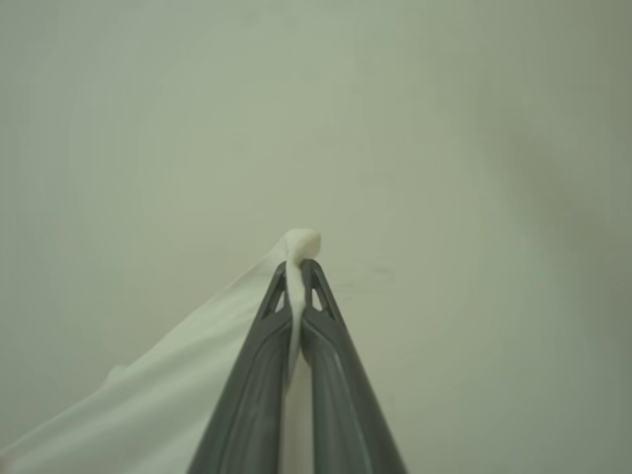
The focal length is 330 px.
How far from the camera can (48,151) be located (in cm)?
38.9

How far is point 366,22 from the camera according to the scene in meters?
0.41

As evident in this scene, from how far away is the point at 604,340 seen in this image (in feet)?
1.21

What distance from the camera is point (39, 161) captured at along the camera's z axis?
1.276 feet

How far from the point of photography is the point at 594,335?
0.37 m

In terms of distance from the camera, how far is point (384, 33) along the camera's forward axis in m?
0.41

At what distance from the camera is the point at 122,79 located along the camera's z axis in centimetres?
40.1

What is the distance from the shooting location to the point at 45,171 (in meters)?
0.39

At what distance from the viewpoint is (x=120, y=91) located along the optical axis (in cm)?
39.8
